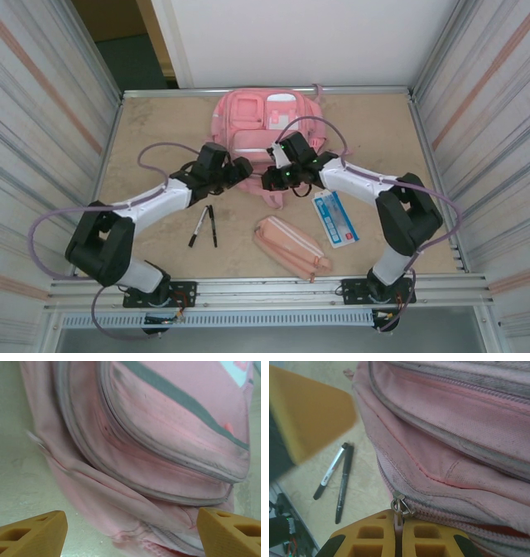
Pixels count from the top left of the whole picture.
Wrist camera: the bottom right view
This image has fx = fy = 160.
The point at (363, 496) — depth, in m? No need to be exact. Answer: 0.25 metres
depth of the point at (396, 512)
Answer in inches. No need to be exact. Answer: 3 inches
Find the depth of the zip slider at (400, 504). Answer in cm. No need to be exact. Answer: 8 centimetres
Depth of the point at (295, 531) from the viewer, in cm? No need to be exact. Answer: 37 centimetres
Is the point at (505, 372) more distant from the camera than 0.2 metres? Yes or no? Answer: No
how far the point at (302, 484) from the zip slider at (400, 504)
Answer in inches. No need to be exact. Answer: 14 inches
